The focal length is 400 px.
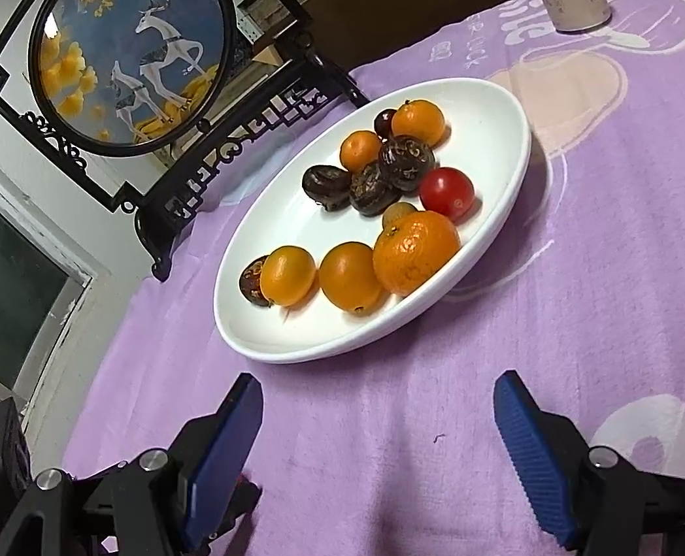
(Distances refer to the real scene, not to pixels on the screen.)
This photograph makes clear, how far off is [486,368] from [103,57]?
22.19 inches

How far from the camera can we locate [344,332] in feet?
0.748

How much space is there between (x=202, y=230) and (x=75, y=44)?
336mm

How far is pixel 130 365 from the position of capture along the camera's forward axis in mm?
446

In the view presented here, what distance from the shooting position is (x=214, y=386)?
0.292 m

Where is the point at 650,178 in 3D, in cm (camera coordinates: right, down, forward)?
(15.3, -5.1, 15.3)

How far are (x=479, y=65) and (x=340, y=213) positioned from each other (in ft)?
0.714

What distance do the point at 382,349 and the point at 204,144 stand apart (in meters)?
0.442

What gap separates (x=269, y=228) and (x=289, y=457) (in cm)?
21.2

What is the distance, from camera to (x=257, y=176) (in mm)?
559

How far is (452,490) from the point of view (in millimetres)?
140

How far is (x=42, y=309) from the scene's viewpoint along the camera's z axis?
1170 millimetres

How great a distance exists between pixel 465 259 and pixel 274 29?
120.7 centimetres

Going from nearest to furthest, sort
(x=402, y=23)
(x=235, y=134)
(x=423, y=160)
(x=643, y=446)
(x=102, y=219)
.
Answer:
(x=643, y=446), (x=423, y=160), (x=235, y=134), (x=402, y=23), (x=102, y=219)

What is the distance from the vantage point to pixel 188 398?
306 mm

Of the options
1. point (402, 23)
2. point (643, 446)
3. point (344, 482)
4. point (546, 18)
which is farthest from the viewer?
point (402, 23)

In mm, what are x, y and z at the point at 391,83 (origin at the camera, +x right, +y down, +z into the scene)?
(57, -242, 458)

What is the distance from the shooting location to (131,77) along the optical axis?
1.434 feet

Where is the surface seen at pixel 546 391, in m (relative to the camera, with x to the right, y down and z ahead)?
(0.079, 0.045, 0.139)

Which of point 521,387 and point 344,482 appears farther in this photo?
point 344,482

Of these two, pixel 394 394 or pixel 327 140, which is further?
pixel 327 140

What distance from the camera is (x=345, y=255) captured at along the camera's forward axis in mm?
213

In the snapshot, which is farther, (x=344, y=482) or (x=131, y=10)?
(x=131, y=10)
